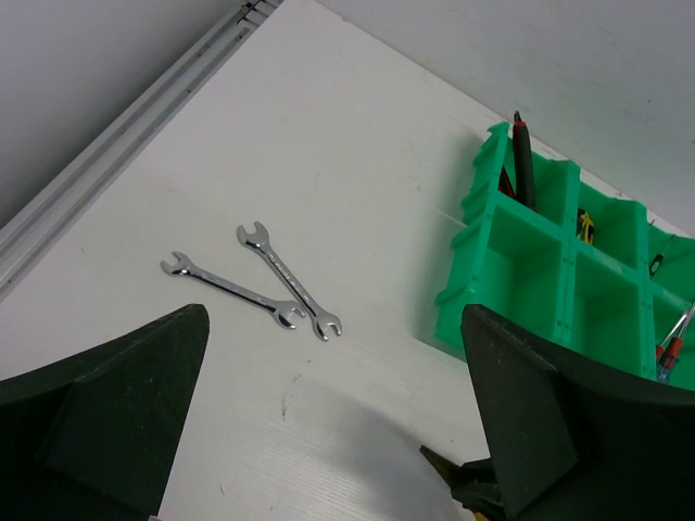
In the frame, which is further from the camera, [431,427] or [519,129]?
[519,129]

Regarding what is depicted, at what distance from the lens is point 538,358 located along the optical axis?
0.304 ft

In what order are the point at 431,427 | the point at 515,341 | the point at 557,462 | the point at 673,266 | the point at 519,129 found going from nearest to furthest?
the point at 557,462, the point at 515,341, the point at 431,427, the point at 519,129, the point at 673,266

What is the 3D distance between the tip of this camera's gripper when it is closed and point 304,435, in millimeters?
284

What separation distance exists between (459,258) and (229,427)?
0.311 metres

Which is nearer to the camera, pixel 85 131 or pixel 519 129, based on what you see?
pixel 85 131

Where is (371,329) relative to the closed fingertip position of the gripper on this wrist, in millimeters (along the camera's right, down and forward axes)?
(29, 52, 313)

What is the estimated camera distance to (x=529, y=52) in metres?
0.617

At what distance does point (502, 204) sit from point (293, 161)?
0.257m

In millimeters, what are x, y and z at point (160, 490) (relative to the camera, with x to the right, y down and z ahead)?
(-51, 60, 113)

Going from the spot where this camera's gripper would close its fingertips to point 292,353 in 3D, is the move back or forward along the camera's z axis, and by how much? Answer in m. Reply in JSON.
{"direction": "forward", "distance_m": 0.272}

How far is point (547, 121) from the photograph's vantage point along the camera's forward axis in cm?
68.9

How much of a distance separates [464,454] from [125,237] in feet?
1.335

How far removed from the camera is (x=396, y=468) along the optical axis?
410mm

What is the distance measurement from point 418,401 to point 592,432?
0.393 m

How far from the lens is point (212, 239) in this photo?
44.1 cm

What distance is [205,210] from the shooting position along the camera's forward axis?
1.484ft

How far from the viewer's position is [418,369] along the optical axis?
0.461 meters

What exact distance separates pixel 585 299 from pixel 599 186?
0.259 meters

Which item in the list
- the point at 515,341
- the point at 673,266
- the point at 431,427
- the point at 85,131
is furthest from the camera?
the point at 673,266

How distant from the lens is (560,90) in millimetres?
644

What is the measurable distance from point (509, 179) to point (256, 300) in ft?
1.379

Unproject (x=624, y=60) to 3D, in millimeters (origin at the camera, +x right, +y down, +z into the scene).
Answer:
(381, -287, 581)

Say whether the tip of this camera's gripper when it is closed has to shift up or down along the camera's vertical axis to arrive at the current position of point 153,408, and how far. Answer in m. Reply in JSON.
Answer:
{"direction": "down", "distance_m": 0.021}

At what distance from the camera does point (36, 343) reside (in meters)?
0.351

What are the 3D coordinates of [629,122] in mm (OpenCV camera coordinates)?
(429, -222, 644)

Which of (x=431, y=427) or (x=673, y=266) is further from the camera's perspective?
(x=673, y=266)
